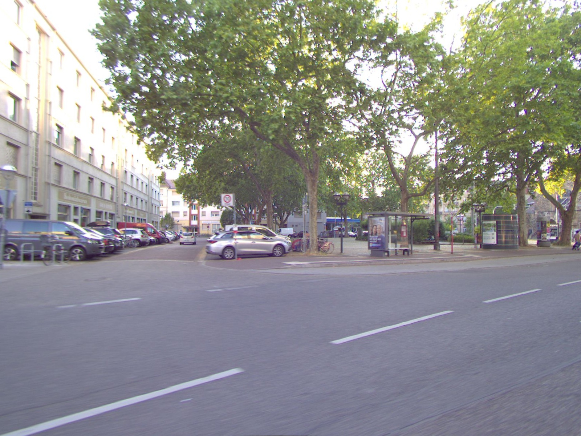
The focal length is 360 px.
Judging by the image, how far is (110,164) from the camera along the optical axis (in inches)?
1737

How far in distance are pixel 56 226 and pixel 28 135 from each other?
1055cm

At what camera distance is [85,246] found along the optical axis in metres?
17.4

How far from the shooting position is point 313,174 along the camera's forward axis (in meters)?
21.4

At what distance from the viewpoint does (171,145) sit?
30.3m

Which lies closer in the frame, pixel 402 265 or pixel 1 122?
pixel 402 265

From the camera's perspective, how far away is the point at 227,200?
17738mm

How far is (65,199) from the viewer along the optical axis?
3023cm

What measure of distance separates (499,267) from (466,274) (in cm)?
369

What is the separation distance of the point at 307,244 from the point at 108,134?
3318cm

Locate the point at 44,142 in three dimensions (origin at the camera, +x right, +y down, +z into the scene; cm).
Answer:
(-1859, -544, 2653)

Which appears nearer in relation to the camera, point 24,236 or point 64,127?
point 24,236

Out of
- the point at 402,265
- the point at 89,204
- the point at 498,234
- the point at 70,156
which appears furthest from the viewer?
the point at 89,204

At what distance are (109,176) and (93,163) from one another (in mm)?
6048

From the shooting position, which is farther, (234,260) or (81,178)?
(81,178)

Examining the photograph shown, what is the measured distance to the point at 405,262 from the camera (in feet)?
51.4

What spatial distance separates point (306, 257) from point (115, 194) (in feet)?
130

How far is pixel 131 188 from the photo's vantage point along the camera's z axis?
54.1 metres

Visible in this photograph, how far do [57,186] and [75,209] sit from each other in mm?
4473

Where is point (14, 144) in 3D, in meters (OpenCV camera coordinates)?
(-17.90, -4.57, 22.67)

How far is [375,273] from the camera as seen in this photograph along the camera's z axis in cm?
1122

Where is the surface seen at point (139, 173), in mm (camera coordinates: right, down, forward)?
(-25767, -7313, 60445)

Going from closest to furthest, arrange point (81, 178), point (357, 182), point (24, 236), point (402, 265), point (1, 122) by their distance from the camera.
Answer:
point (402, 265)
point (24, 236)
point (1, 122)
point (81, 178)
point (357, 182)
